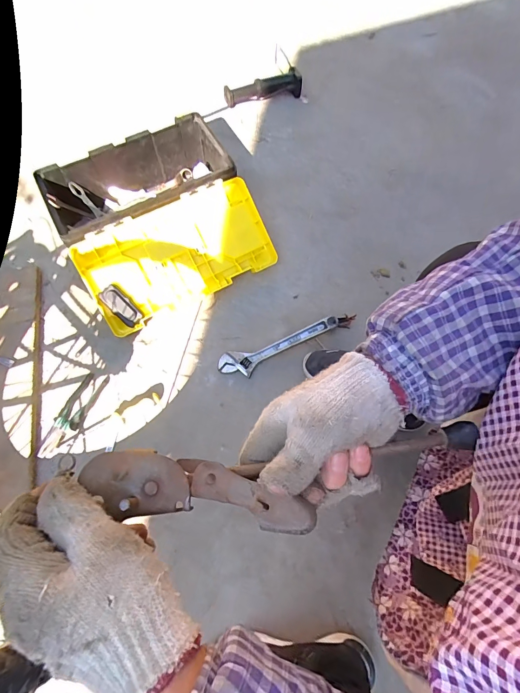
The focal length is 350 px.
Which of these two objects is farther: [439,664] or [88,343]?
[88,343]

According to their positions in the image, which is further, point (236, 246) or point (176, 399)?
point (236, 246)

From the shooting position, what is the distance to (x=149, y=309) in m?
0.858

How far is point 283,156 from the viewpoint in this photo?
1047 millimetres

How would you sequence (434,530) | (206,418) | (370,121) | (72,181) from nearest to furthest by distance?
(434,530), (206,418), (72,181), (370,121)

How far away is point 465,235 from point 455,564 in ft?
3.275

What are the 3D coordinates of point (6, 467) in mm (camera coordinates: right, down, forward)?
(-523, 250, 725)

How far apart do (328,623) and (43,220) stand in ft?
3.864

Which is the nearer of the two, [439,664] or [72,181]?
[439,664]

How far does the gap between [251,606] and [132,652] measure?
57.7cm

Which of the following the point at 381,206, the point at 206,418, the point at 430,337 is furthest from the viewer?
the point at 381,206

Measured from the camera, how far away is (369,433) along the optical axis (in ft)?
0.853

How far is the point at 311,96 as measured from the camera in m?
1.174

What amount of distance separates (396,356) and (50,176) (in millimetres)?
947

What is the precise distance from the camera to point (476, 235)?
1.098 m

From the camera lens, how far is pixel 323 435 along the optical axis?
0.804 ft

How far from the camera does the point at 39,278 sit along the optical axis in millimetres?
899

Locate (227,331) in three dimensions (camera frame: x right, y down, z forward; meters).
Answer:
(-0.080, -0.036, 0.857)

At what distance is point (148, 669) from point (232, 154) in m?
1.145

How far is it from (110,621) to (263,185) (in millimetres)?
1013

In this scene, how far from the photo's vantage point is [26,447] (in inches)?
29.14

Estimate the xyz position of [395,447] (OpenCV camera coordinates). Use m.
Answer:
(0.108, 0.080, 0.279)

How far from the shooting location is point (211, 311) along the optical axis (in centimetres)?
87.4
